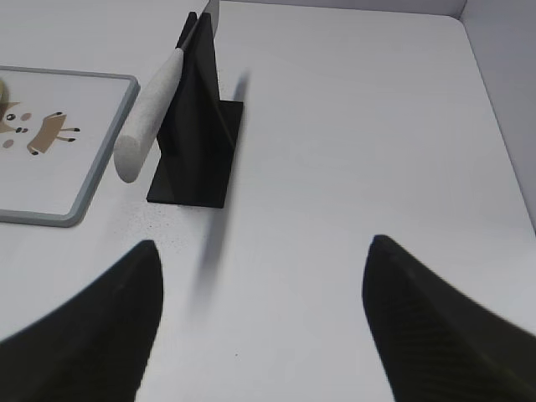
<question>Is the target, the black holder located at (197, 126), left or right of where the fingers are?</question>
<answer>left</answer>
<question>In gripper-forward terms, how far away is the black holder from the tips? A rough figure will do.</question>
<answer>12in</answer>
<question>How much lateral travel brings the tool tip in line with the knife? A rough figure will do.</question>
<answer>left 3in</answer>
<question>Does the TCP fall short of the knife after 10in along its heading? Write 1 for yes and 0 for no.</question>
<answer>0</answer>
